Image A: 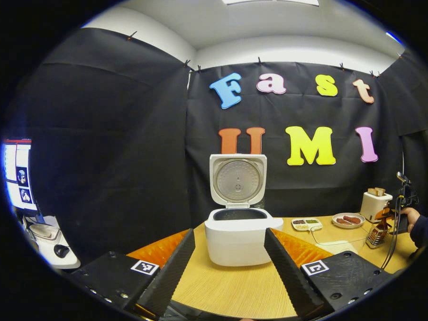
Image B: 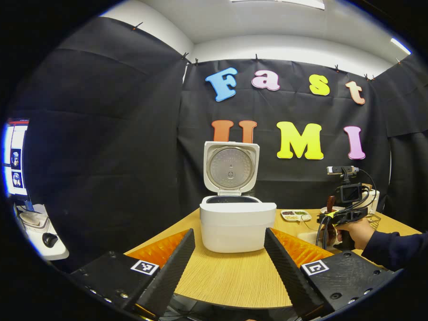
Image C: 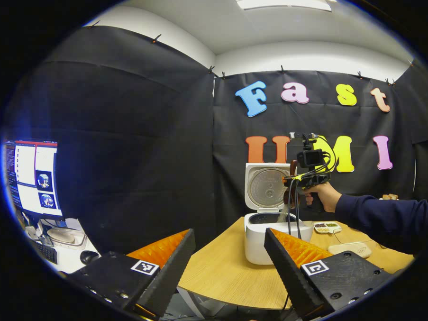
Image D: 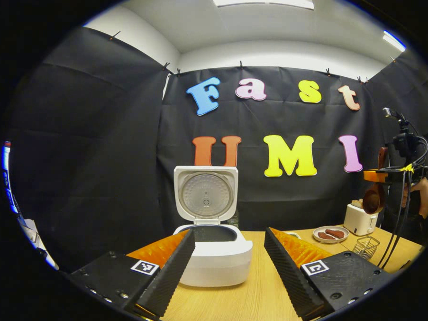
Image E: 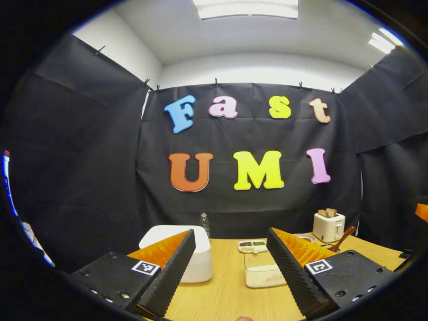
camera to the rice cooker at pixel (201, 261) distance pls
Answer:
It's roughly 33.8 centimetres from the lens.
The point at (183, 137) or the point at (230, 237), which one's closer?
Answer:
It's the point at (230, 237).
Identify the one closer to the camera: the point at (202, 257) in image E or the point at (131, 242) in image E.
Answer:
It looks like the point at (202, 257) in image E is nearer.
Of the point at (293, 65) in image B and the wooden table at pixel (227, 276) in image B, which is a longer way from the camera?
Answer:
The point at (293, 65) in image B lies farther out.
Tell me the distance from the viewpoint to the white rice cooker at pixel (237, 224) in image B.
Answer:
36.5 centimetres from the camera.
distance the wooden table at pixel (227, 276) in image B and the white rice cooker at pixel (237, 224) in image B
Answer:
The distance is about 16.9 centimetres.
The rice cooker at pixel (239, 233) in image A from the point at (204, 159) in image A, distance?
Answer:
My estimate is 77.5 centimetres.
